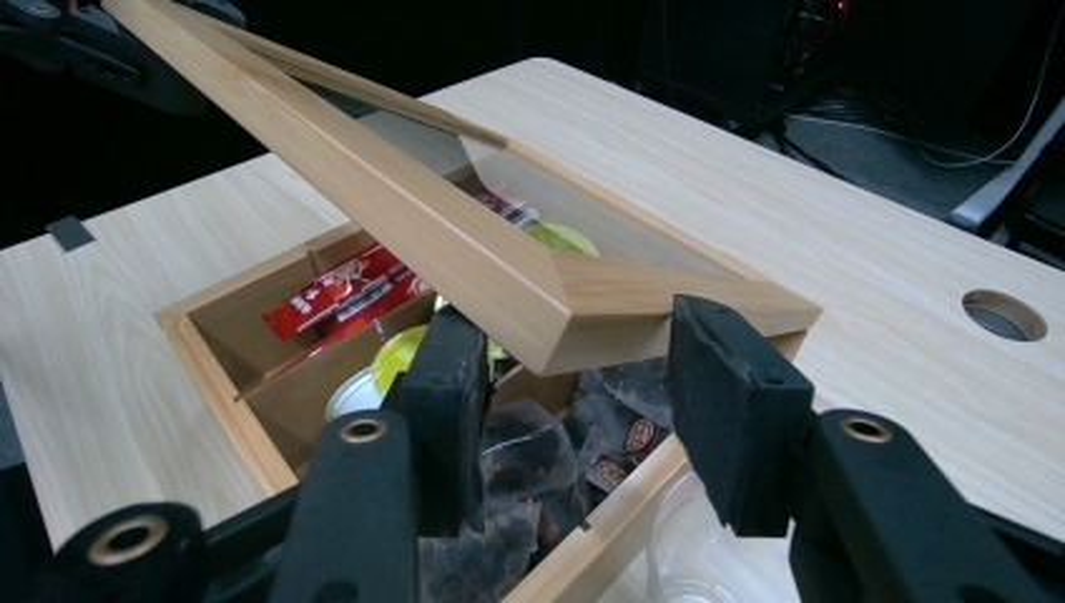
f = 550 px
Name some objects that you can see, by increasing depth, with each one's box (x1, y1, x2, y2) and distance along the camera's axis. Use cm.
- wooden box: [105, 0, 819, 600]; 14.2 cm
- clear plastic packet: [419, 503, 540, 603]; 19.7 cm
- clear plastic packet: [530, 480, 590, 565]; 21.8 cm
- clear plastic packet: [480, 399, 578, 505]; 23.1 cm
- clear plastic packet: [578, 425, 638, 508]; 24.6 cm
- clear plastic packet: [578, 357, 673, 430]; 24.8 cm
- clear plastic packet: [563, 392, 671, 462]; 24.9 cm
- red snack packet: [264, 244, 417, 339]; 28.7 cm

